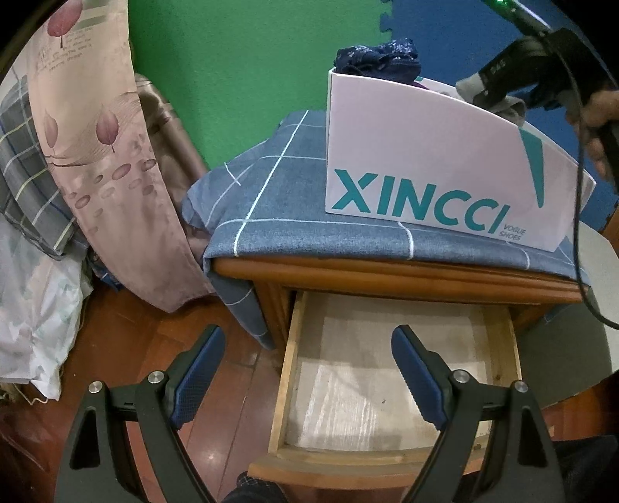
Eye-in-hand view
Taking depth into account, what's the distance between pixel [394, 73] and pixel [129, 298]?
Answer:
Approximately 0.952 m
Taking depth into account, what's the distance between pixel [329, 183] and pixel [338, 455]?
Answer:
Approximately 0.294 m
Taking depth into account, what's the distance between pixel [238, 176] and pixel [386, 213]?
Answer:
Approximately 0.347 m
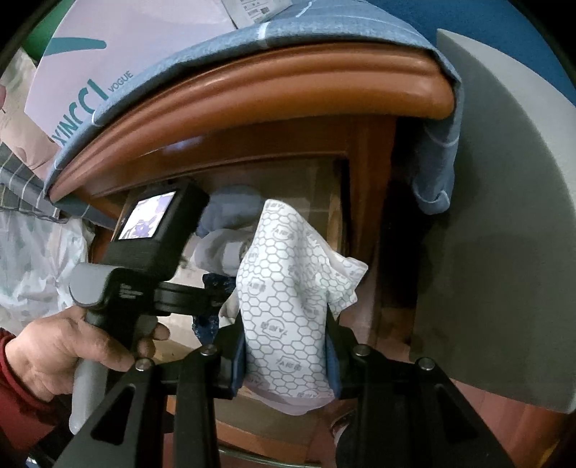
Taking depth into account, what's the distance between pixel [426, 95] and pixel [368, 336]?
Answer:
Approximately 0.480 m
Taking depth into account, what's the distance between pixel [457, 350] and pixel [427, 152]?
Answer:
Approximately 0.197 m
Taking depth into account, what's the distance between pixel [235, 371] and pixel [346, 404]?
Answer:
Approximately 0.471 m
